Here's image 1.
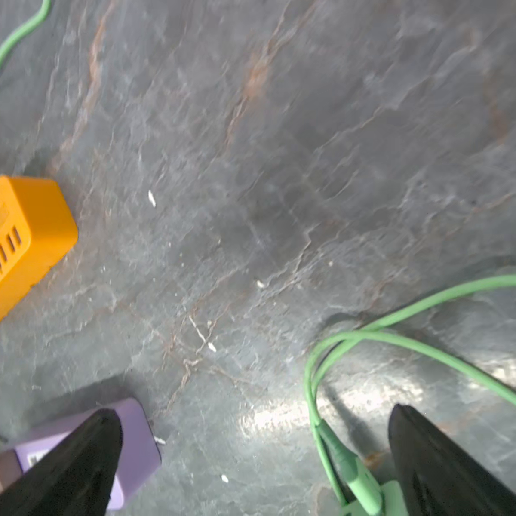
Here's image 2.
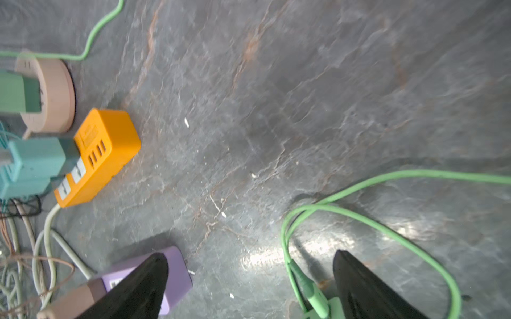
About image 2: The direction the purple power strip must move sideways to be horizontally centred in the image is right.
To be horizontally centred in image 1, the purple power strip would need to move right.
